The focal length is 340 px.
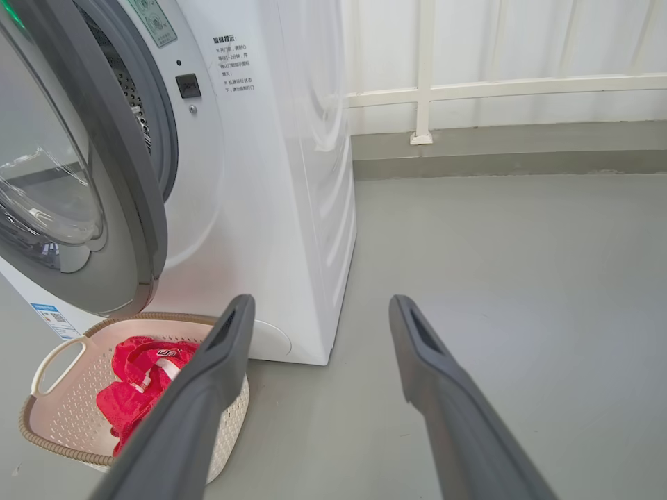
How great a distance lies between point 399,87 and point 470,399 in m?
1.37

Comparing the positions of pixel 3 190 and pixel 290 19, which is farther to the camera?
pixel 3 190

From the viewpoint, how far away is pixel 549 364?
59.8 centimetres

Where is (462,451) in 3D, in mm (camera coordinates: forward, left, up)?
(62, -24, -38)

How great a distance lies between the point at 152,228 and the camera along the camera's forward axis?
0.30 m

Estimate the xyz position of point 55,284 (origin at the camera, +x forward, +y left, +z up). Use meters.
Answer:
(0.449, 0.394, -0.047)

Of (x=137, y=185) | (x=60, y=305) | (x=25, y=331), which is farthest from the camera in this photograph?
(x=25, y=331)

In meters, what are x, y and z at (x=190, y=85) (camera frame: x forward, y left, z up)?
(0.364, 0.153, 0.175)

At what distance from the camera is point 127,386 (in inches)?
18.67

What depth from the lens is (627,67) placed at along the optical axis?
1116 millimetres

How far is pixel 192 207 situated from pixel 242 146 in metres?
0.13

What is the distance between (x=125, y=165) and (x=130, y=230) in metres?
0.06

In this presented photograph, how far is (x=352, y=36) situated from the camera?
1215 mm

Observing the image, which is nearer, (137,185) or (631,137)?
(137,185)

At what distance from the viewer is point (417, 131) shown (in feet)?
4.23

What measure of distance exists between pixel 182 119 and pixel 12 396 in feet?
2.33

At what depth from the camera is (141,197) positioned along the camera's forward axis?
277 millimetres

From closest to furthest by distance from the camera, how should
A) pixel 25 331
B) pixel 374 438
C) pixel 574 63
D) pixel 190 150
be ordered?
pixel 190 150
pixel 374 438
pixel 25 331
pixel 574 63

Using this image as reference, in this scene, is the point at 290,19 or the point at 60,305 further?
the point at 60,305

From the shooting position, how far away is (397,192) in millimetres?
1179

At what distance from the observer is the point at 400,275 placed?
825 millimetres

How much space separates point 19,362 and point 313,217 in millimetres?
784

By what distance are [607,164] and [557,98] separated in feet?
1.09
